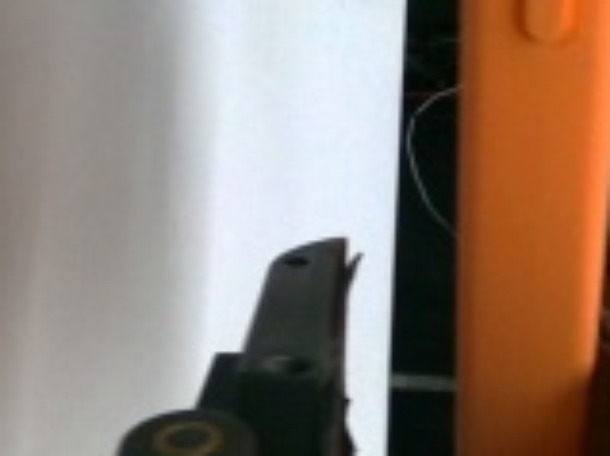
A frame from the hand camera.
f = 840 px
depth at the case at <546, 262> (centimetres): 7.6
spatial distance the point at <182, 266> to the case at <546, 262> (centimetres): 14.8
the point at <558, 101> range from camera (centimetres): 7.2
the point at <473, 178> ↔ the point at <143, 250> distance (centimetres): 13.1
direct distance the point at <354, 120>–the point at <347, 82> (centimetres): 2.1
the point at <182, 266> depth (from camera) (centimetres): 21.4
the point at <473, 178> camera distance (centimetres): 7.6
